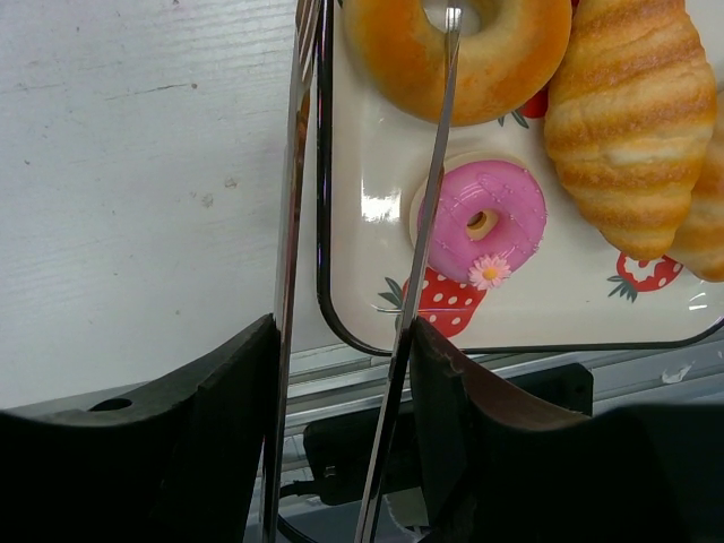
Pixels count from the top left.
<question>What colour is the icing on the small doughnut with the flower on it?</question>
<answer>Pink</answer>
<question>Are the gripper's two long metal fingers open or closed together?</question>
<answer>The two metal fingers are open, with a gap between them.</answer>
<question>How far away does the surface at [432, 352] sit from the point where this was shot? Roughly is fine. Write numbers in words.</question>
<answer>Four inches.</answer>
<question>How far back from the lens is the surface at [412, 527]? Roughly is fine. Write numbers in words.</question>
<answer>Fourteen inches.</answer>
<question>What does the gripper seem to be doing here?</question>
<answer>Handling pastries on a tray</answer>
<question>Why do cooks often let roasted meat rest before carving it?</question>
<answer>Resting helps the meat hold on to its juices when it is cut.</answer>
